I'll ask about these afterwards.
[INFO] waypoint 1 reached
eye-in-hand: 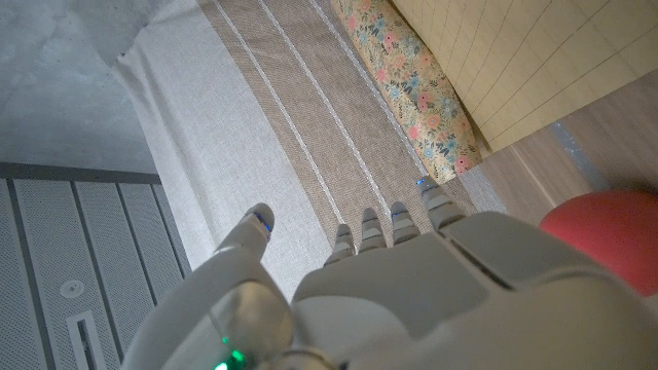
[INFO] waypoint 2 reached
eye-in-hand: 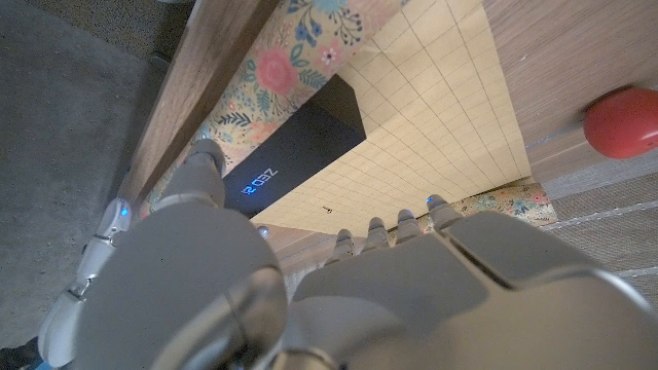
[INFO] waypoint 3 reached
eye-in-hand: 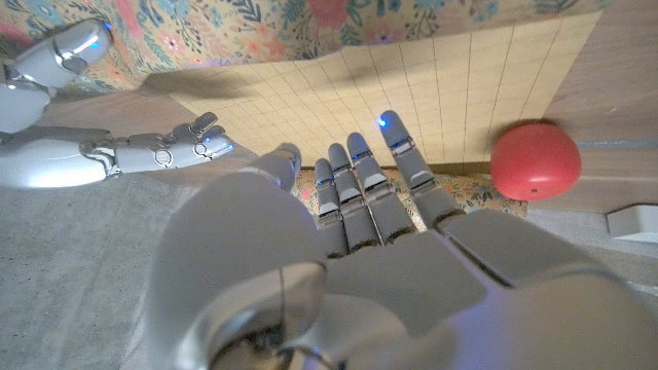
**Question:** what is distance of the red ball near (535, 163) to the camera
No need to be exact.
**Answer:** Roughly 0.24 m.

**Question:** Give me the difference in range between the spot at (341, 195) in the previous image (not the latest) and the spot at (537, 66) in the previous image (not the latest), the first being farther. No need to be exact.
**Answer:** About 0.20 m further away.

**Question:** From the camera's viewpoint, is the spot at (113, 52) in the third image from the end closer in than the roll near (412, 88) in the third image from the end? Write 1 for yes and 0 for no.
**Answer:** 0

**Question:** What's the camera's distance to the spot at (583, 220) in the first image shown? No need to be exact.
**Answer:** 0.18 m.

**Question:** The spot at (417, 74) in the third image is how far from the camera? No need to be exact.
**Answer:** I'd estimate 0.22 m.

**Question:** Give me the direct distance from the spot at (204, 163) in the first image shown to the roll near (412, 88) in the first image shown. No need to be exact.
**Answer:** The distance is about 0.63 m.

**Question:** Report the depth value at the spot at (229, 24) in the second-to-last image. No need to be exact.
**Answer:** Roughly 0.16 m.

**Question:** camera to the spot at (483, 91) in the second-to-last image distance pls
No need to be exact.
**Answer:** Close to 0.25 m.

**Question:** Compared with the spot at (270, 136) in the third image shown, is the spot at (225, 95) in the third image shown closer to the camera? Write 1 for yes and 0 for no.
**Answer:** 1

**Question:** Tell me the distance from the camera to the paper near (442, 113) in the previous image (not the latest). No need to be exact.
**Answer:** It's 0.27 m away.

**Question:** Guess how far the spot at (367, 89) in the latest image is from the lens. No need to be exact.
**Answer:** I'd say 0.26 m.

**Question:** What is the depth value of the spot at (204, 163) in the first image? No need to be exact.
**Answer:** Roughly 0.72 m.

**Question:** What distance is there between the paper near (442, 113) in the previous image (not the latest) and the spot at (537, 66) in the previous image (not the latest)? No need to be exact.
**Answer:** I get 0.09 m.

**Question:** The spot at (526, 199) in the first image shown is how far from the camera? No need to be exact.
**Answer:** It's roughly 0.34 m from the lens.

